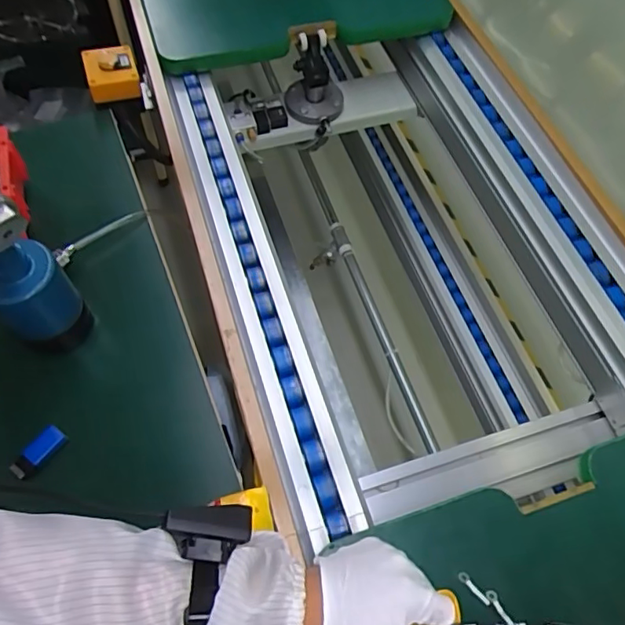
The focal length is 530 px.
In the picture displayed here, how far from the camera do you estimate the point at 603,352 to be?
709 mm

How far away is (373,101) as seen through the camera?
1.00 meters

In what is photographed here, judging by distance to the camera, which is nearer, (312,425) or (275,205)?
(312,425)

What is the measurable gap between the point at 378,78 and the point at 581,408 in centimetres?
72.1

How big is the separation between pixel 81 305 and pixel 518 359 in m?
1.44

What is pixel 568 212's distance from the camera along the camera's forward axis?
747 mm

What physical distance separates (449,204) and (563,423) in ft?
4.65

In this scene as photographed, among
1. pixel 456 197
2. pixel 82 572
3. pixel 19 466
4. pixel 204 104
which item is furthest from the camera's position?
pixel 456 197

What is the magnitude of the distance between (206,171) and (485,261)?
136.6cm

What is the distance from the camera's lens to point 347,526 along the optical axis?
0.53 m

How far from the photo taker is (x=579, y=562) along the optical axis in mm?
503

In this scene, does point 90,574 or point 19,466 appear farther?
point 19,466

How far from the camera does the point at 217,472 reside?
1.912ft

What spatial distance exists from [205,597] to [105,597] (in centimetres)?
7.3

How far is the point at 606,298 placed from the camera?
69.5 cm

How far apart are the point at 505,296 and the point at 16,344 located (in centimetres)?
160.0

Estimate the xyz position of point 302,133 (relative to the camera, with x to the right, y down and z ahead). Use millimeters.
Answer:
(-18, -329, 967)

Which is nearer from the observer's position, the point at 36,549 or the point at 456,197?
the point at 36,549

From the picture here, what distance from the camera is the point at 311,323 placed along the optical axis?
109.7cm

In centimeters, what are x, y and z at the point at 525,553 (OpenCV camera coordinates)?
(20.1, 22.8, 49.7)

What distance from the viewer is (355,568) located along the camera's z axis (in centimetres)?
42.8

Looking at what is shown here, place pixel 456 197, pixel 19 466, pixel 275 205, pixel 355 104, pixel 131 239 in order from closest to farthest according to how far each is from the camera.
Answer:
pixel 19 466 → pixel 131 239 → pixel 355 104 → pixel 275 205 → pixel 456 197

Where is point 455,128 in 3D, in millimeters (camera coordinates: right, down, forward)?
(252, -324, 927)
